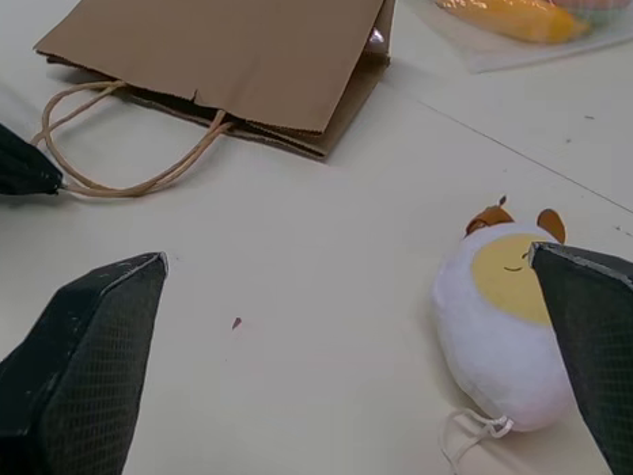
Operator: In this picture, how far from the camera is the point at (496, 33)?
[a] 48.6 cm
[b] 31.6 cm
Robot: a
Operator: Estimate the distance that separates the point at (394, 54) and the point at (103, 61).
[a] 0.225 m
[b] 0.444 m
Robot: a
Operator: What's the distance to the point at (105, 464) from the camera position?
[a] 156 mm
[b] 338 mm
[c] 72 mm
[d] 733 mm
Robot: c
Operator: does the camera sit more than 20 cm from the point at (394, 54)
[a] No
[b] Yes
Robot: b
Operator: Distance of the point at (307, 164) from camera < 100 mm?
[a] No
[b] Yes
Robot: a
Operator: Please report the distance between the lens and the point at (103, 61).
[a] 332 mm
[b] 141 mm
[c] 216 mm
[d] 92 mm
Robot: a
